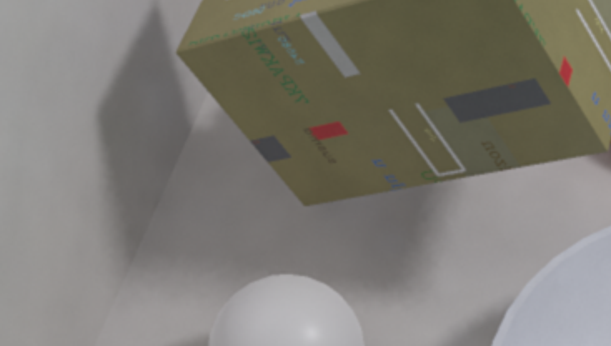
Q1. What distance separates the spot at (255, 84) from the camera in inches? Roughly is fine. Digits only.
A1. 20

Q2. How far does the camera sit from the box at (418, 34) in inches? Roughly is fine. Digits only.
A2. 18

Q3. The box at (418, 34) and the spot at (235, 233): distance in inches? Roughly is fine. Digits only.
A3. 6

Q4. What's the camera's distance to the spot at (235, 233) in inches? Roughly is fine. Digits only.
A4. 23

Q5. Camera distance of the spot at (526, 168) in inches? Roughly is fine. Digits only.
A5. 23

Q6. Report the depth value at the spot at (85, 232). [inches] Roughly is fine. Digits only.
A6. 21

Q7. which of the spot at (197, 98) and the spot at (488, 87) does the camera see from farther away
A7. spot at (197, 98)

